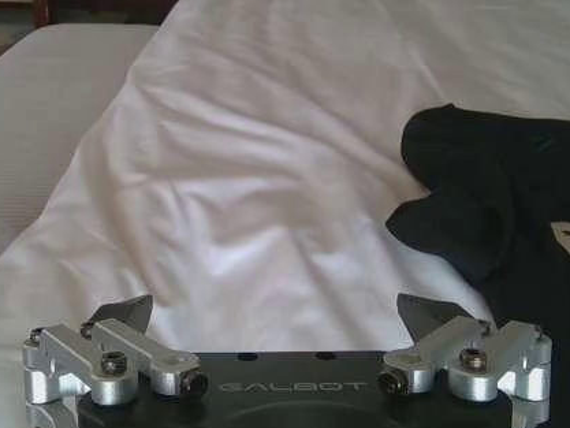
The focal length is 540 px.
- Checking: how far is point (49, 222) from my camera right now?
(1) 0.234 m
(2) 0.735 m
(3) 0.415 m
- (3) 0.415 m
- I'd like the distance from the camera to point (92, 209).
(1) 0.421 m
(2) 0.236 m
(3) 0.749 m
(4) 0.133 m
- (1) 0.421 m
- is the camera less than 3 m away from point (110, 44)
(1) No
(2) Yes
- (2) Yes
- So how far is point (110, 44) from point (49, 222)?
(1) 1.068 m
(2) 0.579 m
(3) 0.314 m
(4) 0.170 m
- (1) 1.068 m
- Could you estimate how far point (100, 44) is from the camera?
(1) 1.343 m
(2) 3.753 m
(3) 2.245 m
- (1) 1.343 m
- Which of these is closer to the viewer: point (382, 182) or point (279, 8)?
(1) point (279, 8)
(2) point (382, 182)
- (2) point (382, 182)
